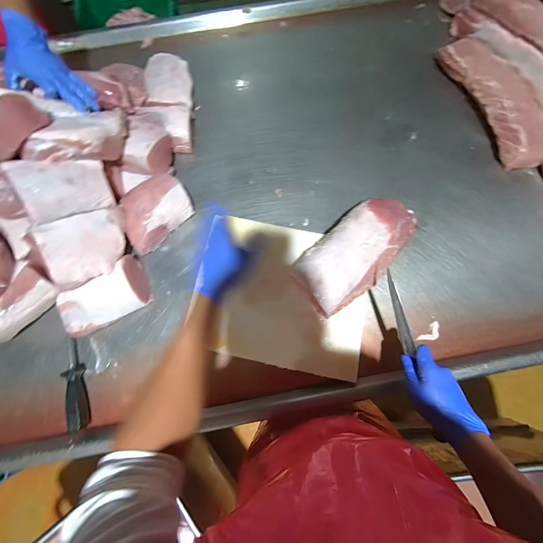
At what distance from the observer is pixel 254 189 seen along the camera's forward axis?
691 mm

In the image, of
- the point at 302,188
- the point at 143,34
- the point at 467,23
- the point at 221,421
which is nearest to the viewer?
the point at 221,421

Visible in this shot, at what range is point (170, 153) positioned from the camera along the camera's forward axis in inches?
27.23

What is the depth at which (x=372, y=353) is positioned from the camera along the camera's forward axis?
586 millimetres

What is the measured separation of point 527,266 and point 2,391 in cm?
117.9

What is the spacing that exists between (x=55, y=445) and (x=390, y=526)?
2.144 ft

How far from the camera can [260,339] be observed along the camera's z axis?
1.857 feet

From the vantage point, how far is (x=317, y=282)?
0.524 m

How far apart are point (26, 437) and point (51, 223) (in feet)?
1.413

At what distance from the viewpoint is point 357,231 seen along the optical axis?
0.547m

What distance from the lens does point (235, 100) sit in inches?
29.95

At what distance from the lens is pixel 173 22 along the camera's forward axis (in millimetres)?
837

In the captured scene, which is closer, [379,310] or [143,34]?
[379,310]

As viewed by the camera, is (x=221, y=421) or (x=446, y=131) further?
(x=446, y=131)

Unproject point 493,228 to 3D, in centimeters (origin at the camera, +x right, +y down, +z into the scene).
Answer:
(53.1, -10.3, 64.6)

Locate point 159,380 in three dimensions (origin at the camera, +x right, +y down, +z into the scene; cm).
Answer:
(-13.6, 13.3, 32.9)

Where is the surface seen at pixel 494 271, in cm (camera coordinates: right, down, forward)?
(52.0, -0.1, 62.9)

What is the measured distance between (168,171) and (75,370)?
19.34 inches

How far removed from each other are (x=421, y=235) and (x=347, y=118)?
1.222ft

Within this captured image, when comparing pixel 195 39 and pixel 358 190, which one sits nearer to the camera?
pixel 358 190

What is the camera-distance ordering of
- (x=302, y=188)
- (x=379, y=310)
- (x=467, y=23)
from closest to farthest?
1. (x=379, y=310)
2. (x=302, y=188)
3. (x=467, y=23)

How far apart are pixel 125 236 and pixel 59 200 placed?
132 millimetres

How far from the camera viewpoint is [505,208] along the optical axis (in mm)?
649
